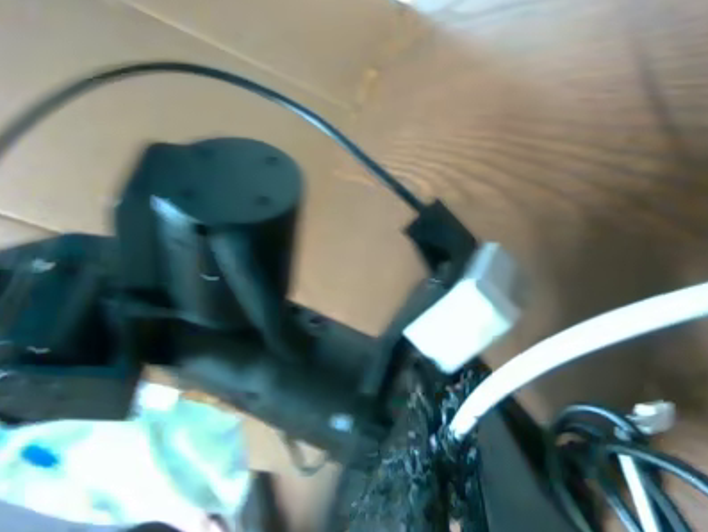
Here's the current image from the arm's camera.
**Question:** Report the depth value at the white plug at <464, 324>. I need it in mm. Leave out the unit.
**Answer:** 214

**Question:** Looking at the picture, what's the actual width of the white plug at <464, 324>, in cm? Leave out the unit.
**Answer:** 2.6

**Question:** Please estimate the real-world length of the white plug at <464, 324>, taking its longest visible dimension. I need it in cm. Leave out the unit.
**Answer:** 5.0

